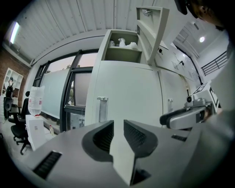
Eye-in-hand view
Between pixel (152, 113) and pixel (155, 77), what's closest to the camera?
[A] pixel (152, 113)
[B] pixel (155, 77)
[A] pixel (152, 113)
Between pixel (89, 70) and pixel (100, 63), what's closest to the camera?
[A] pixel (89, 70)
[B] pixel (100, 63)
[B] pixel (100, 63)
Between pixel (136, 71) and pixel (101, 100), what's closest to the camera?
[A] pixel (101, 100)
[B] pixel (136, 71)
[A] pixel (101, 100)
What's the range from the camera to pixel (133, 92)?
[A] 349 mm
[B] 213 mm
[C] 572 mm
[B] 213 mm
